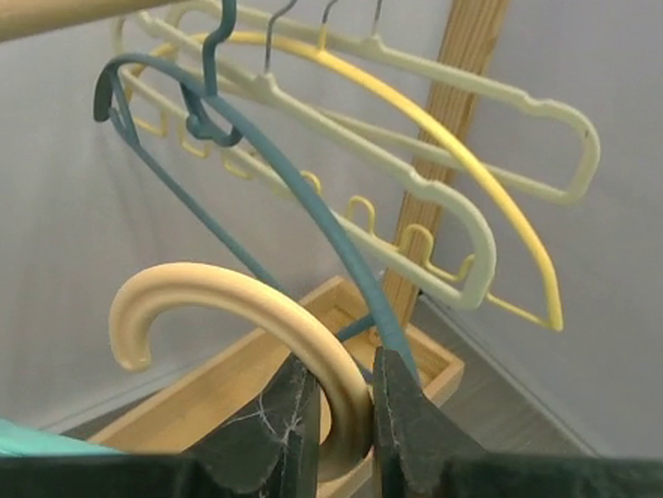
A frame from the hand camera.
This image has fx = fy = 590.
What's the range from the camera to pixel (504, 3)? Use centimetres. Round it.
The camera sees pixel (504, 3) at a depth of 49 centimetres.
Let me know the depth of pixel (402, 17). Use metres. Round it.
Pixel (402, 17) has a depth from the camera of 0.69 metres.
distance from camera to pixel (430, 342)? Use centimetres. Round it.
From the lens, pixel (430, 342) is about 79 centimetres away.
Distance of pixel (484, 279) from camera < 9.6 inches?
No.
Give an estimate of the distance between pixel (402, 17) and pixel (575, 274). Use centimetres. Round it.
The distance of pixel (402, 17) from pixel (575, 274) is about 38 centimetres.
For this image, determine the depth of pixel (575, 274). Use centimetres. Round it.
Pixel (575, 274) has a depth from the camera of 74 centimetres.
